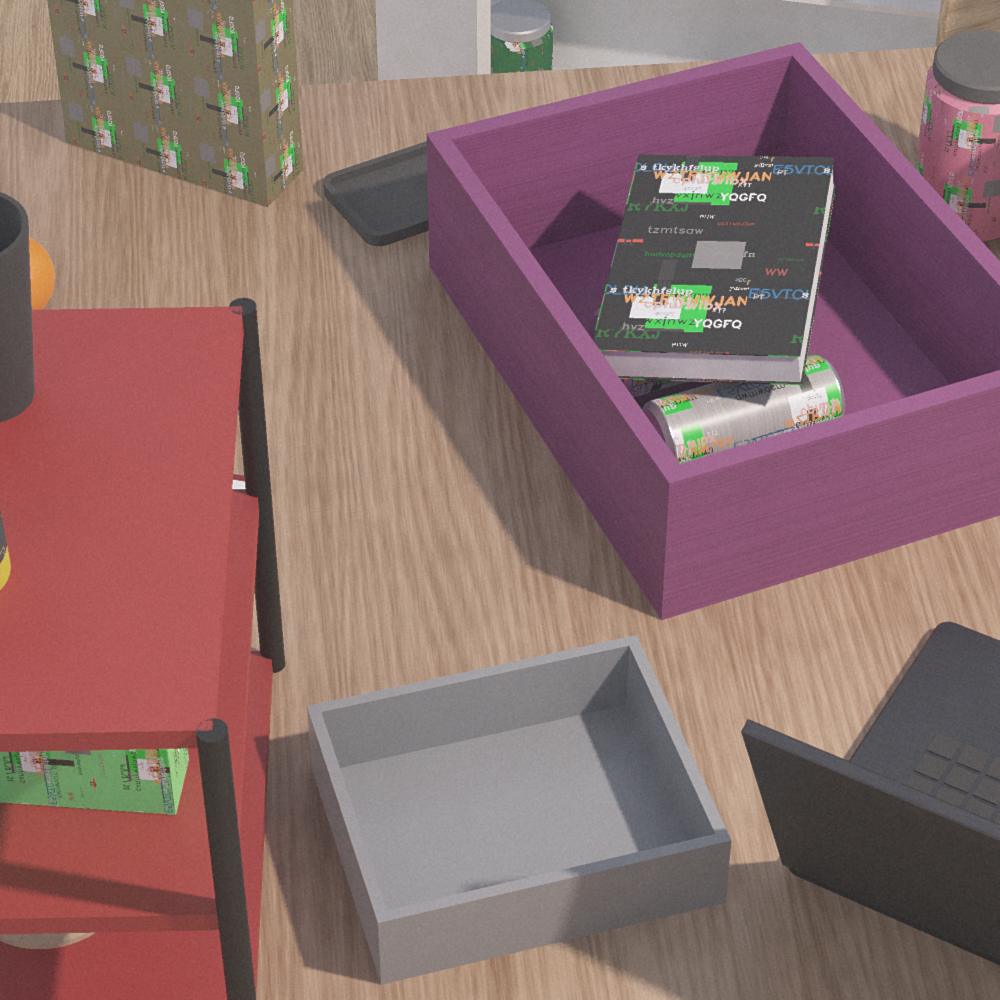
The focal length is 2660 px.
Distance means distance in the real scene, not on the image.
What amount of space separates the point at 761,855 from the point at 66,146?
870mm

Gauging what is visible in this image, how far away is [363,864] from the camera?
149.3 centimetres

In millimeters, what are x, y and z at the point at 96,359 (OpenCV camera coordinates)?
(-220, -77, 1451)

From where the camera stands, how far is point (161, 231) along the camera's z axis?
2012 mm

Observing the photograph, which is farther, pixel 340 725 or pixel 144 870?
pixel 340 725

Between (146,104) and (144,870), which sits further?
(146,104)

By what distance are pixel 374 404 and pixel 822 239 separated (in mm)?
332

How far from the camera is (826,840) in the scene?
1.467m

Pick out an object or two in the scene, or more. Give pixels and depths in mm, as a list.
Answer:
- can (744,411): 1784 mm

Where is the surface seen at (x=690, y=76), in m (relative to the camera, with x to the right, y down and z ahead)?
(0.140, -0.310, 1.950)

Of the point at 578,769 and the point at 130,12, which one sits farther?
the point at 130,12

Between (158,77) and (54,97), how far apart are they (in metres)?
1.295

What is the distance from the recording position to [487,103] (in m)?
2.135

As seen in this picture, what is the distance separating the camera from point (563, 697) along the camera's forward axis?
163.1 centimetres

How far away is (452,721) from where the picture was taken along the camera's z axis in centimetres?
161.6

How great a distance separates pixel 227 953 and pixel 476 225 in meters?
0.657

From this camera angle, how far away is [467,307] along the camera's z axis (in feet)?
6.295

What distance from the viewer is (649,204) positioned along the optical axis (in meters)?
1.864
